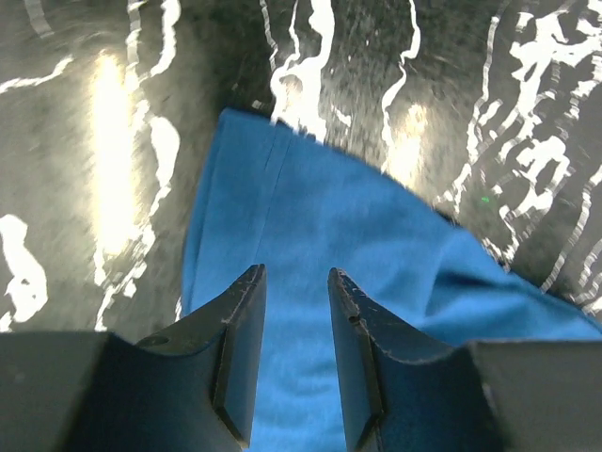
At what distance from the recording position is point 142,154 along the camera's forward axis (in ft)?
0.465

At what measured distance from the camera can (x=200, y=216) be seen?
0.159 m

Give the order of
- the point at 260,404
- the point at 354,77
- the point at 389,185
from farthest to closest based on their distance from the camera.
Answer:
the point at 260,404
the point at 389,185
the point at 354,77

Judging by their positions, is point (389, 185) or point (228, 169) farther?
point (389, 185)

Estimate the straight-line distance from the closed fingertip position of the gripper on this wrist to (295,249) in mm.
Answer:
29

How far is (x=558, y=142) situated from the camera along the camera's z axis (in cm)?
18.1

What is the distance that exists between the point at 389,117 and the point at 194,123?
0.081 meters

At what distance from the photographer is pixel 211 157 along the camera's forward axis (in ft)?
0.484

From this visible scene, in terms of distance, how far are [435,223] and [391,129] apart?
5.6 centimetres

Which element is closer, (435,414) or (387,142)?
(435,414)

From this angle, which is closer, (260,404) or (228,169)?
(228,169)

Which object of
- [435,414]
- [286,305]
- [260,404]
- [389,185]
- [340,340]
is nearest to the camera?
[435,414]

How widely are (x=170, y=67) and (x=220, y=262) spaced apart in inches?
3.33

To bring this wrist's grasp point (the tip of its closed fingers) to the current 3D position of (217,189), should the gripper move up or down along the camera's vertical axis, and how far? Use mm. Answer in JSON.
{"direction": "up", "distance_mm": 36}

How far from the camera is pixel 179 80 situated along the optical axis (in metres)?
0.131

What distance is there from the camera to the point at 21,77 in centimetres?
12.1

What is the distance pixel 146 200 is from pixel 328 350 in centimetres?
13.5

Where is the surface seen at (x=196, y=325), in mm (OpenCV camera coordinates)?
(-25, 22, 85)

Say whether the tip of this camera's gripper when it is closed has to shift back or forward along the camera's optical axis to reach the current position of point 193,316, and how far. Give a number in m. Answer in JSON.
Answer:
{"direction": "back", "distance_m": 0.058}

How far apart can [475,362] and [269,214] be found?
0.135 metres

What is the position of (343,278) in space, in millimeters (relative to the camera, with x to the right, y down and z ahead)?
(15, 17, 129)

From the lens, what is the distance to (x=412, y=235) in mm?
183

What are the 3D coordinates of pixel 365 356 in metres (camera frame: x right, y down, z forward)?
(0.013, 0.025, 0.073)

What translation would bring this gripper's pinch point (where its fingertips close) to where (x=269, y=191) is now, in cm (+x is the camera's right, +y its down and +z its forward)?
(-1.2, -3.6, 1.0)

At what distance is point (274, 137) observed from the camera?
5.83 inches

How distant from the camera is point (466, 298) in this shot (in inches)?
7.88
